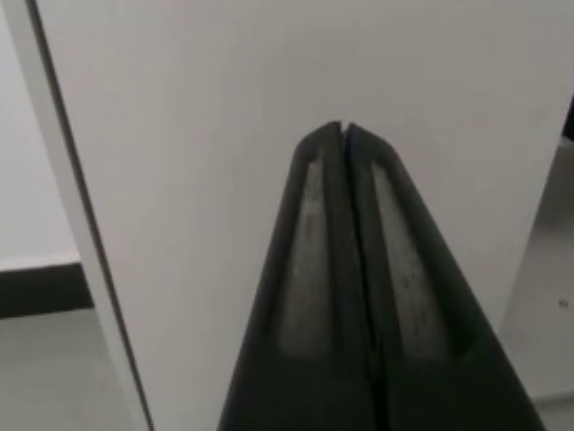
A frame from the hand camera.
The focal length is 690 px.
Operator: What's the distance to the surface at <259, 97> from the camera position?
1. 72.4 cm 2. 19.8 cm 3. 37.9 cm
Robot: 3. 37.9 cm
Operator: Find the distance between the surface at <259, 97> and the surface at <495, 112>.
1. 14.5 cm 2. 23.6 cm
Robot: 1. 14.5 cm
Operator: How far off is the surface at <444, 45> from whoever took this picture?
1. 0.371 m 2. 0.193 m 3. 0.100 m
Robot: 1. 0.371 m
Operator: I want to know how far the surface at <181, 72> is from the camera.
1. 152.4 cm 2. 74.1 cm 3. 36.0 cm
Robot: 3. 36.0 cm
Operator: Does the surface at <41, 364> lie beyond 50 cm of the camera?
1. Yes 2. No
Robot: 1. Yes
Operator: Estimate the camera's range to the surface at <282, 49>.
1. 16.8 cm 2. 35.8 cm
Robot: 2. 35.8 cm
